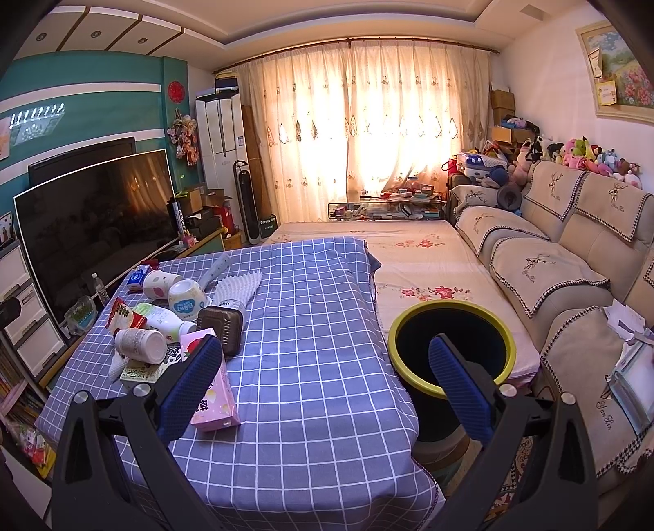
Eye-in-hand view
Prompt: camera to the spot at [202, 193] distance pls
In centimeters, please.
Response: ~213 centimeters

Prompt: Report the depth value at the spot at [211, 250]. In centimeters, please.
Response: ~211 centimeters

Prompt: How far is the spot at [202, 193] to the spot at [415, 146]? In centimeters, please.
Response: ~231 centimeters

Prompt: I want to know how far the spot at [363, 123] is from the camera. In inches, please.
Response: ~97 inches

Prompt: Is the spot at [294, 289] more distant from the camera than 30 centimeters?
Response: Yes

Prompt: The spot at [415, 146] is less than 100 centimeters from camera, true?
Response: No

